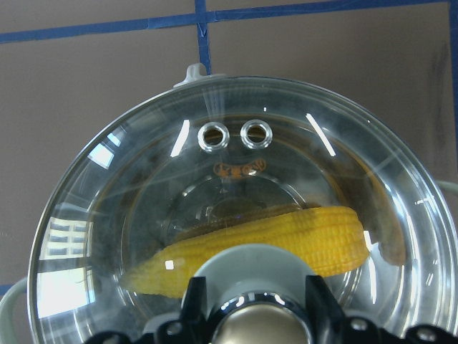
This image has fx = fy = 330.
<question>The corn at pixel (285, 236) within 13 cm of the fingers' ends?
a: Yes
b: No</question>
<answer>a</answer>
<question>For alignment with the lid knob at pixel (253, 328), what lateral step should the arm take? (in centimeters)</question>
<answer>0.3 cm left.</answer>
